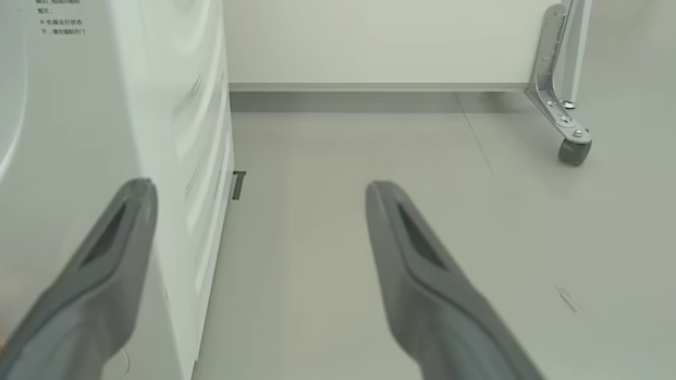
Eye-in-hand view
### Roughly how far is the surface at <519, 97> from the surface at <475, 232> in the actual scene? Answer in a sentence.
My estimate is 47.4 cm.

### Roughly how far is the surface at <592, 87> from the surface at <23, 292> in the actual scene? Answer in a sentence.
My estimate is 117.8 cm.

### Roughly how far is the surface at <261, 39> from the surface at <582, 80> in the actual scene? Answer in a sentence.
My estimate is 74.3 cm.

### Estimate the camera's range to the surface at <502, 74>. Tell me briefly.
104.6 cm or so.

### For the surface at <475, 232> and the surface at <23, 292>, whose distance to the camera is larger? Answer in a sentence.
The surface at <475, 232> is farther.

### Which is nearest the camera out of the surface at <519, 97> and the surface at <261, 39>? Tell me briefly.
The surface at <261, 39>, by the look of it.

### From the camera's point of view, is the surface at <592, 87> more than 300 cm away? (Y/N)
N

